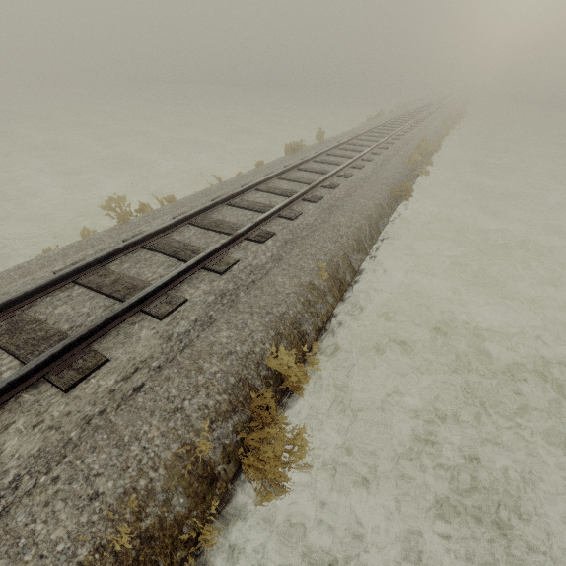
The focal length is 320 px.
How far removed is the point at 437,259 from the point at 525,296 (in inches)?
89.1

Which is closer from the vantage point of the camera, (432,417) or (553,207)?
(432,417)

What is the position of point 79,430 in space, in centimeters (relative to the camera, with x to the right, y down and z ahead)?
(-213, 154, 336)

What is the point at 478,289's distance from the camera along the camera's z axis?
25.2ft

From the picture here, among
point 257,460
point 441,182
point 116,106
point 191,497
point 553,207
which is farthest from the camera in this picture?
point 116,106

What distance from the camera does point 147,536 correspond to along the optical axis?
2.86 metres

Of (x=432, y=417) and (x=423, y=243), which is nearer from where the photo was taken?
(x=432, y=417)

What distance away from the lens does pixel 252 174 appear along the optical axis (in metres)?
11.5

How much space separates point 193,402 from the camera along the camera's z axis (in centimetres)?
371

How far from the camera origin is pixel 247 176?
36.7 ft

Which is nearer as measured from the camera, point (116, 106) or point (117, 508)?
point (117, 508)

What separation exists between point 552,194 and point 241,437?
17425 millimetres

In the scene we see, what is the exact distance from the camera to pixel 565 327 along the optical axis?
6.52m

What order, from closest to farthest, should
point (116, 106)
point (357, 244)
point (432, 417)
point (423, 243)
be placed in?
point (432, 417) → point (357, 244) → point (423, 243) → point (116, 106)

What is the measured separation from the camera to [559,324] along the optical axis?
6.60 metres

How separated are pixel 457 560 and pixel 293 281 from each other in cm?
424

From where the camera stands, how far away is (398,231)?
32.7ft

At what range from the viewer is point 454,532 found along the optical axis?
135 inches

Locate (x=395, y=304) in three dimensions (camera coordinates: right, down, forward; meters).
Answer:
(2.56, 0.48, 7.06)

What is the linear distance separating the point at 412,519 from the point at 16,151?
2254 centimetres
